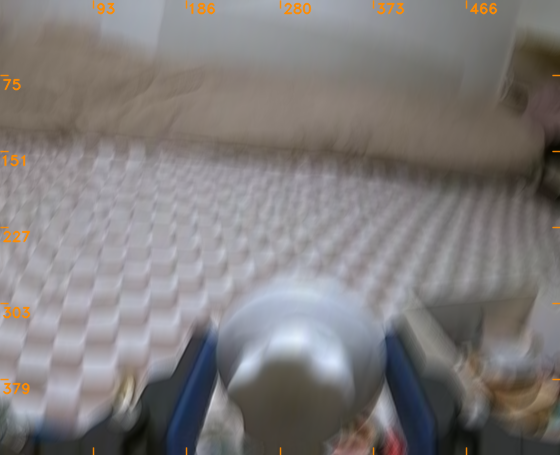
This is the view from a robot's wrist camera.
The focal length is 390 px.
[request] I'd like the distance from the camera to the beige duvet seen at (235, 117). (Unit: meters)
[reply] 1.013
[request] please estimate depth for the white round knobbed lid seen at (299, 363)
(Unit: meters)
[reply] 0.089
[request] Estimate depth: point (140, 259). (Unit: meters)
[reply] 0.568
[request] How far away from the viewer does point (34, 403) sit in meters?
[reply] 0.313
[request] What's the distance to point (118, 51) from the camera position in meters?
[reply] 0.998
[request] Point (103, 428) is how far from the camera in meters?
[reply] 0.069
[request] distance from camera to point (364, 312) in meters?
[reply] 0.111
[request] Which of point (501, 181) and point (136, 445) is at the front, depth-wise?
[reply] point (136, 445)
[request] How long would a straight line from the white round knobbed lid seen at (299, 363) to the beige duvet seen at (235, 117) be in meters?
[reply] 0.987
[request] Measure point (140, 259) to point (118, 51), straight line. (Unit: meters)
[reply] 0.750
